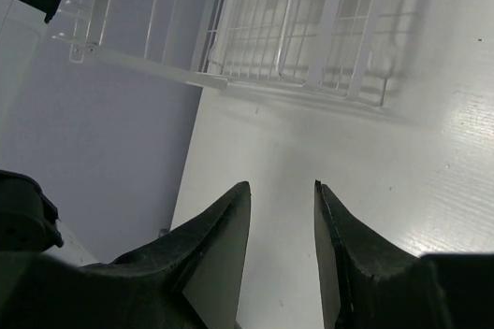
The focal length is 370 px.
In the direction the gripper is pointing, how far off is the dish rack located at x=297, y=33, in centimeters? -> 38.1 cm
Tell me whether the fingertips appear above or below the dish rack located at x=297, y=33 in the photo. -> below
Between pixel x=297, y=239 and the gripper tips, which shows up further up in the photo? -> the gripper tips
